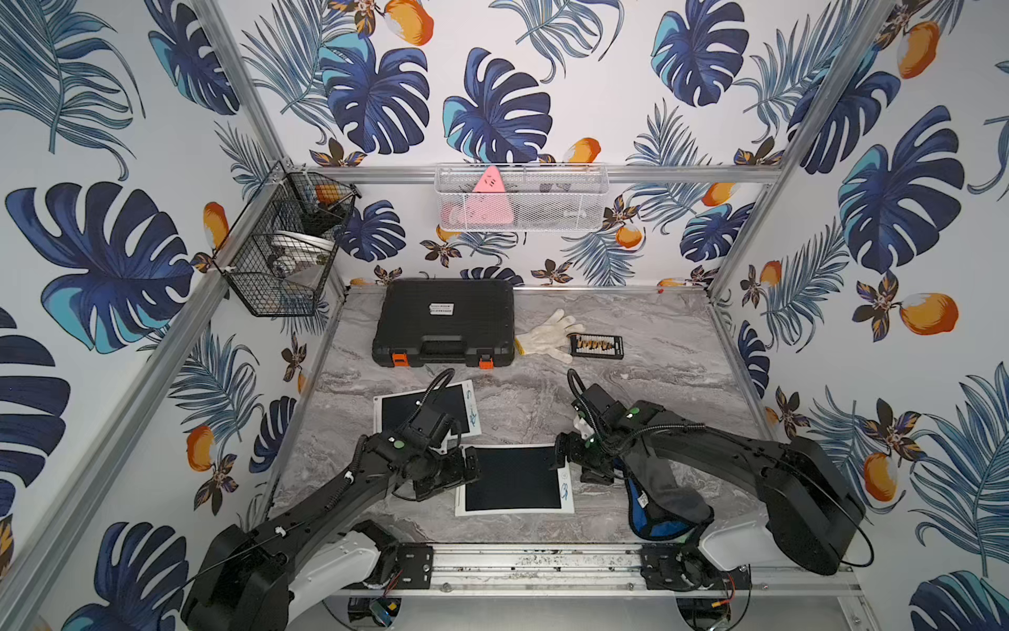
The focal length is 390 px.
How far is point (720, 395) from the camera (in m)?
1.01
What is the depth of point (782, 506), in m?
0.43
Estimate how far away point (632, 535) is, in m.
0.80
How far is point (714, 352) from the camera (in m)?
1.10
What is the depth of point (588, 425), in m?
0.71
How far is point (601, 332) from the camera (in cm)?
114.2
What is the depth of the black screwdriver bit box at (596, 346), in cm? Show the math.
Edge pixels: (568, 344), (624, 348)
True size: about 15.2 cm
Apparent size = sqrt((624 - 568)^2 + (348 - 344)^2) = 56 px
Depth = focal length * true size / apparent size = 390 * 15.2 / 56 = 105.9 cm
